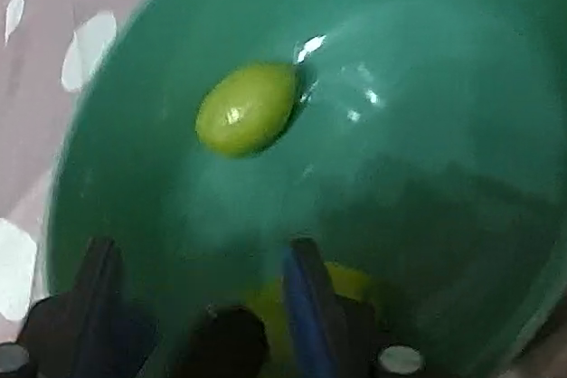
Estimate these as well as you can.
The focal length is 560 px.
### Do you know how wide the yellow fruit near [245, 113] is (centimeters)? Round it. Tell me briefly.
Measured across, the yellow fruit near [245, 113] comes to 4 cm.

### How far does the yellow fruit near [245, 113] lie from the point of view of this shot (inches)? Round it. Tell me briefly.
The yellow fruit near [245, 113] is at a depth of 9 in.

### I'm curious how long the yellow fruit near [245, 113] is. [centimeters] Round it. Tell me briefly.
Tip to tip, the yellow fruit near [245, 113] measures about 5 cm.

